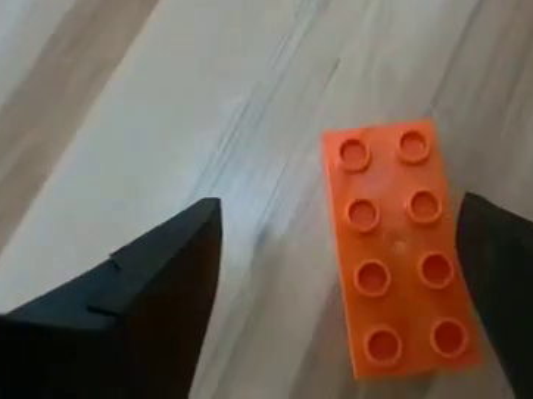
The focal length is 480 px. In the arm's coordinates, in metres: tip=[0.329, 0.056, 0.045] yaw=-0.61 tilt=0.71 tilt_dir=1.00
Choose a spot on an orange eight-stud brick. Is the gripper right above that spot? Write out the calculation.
Orange eight-stud brick: pixel (395, 246)
Going straight down, the gripper lands at: (334, 232)
Error right in the picture ≈ 0.015 m
Error up in the picture ≈ -0.004 m
Picture right, in the arm's axes = (cos(yaw), sin(yaw)) = (cos(-0.61), sin(-0.61)) = (0.820, -0.573)
Picture up, in the arm's axes = (-sin(yaw), cos(yaw)) = (0.573, 0.820)
Move = error right · picture right + error up · picture up = 0.015 · (0.820, -0.573) + (-0.004) · (0.573, 0.820) = (0.010, -0.012) m
Target = tip + move = (0.329, 0.056) + (0.010, -0.012) = (0.339, 0.044) m
Length of the move = √(0.010² + (-0.012)²) = 0.016 m
Lined up (within 0.02 m)? 0.016 < 0.02, so yes
